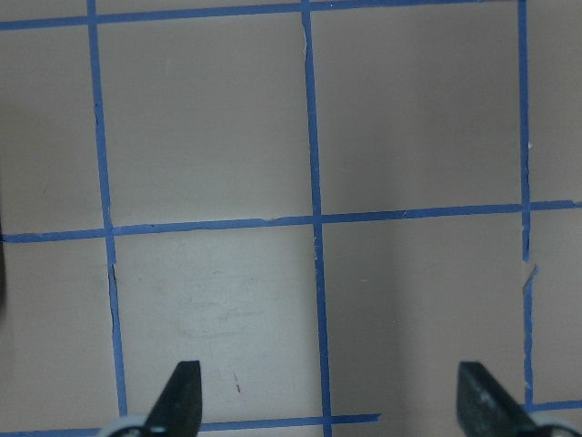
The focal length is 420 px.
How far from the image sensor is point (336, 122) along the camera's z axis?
18.76 inches

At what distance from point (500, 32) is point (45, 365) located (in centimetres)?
64.9

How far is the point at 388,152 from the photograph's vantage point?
479 mm

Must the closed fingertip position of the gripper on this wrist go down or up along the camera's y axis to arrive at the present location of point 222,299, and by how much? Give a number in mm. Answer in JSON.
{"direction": "down", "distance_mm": 37}

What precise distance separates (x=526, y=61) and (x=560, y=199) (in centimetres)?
16.2

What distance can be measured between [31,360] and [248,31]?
455 millimetres

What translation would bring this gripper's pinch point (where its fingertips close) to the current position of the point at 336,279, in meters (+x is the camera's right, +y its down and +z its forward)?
(0.037, 0.014, 0.327)

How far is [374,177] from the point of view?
48.1cm

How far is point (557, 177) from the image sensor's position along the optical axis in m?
0.48

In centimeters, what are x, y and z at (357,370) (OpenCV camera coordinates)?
(7.4, 17.9, 49.4)

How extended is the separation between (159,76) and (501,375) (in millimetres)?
526

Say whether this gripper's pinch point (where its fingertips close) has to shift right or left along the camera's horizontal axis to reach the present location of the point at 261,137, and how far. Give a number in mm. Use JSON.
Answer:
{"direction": "left", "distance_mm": 50}

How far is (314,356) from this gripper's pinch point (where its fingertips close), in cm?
34.9

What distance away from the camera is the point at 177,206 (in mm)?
481

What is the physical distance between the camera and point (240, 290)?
0.49m

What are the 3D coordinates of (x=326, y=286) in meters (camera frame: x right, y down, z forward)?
(0.036, 0.080, 0.488)

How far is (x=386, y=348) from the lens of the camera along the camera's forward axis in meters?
0.49

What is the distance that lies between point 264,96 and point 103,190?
0.698 feet

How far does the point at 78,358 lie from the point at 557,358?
0.56m

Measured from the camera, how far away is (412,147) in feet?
1.57

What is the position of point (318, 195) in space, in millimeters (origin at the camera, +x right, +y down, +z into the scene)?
(27, -26, 482)

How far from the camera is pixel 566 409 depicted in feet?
1.64
